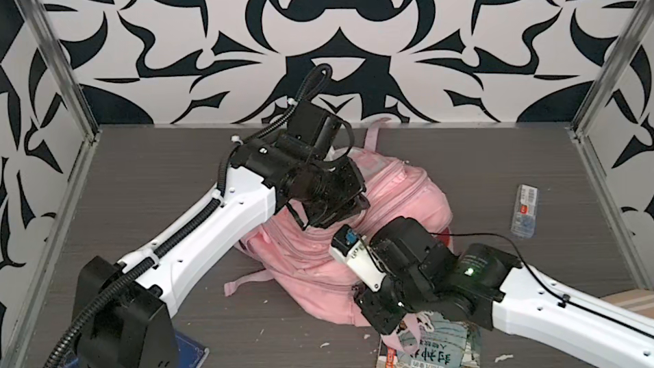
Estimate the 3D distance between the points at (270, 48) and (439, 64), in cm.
38.1
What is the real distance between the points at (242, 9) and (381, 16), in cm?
28.7
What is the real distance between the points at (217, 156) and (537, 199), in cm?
76.4
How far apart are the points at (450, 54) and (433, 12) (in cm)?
11.5
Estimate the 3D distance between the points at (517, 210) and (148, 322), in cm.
84.3
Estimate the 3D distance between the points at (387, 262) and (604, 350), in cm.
23.8
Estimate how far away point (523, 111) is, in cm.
127.0
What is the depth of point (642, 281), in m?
1.039
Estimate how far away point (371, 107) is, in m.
1.252
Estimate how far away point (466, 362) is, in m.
0.875
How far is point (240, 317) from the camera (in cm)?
95.0
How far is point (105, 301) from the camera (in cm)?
43.8
